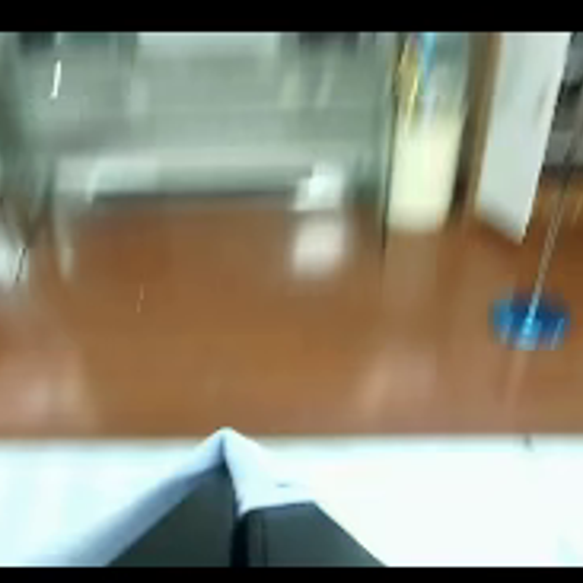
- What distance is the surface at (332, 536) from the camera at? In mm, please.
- 144 millimeters
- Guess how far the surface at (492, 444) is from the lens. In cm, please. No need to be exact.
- 96 centimeters
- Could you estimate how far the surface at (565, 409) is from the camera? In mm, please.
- 1016 millimeters
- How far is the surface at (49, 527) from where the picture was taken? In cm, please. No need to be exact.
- 81 centimeters
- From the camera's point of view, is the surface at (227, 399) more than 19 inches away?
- yep
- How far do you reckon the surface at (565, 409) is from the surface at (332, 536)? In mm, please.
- 951 millimeters
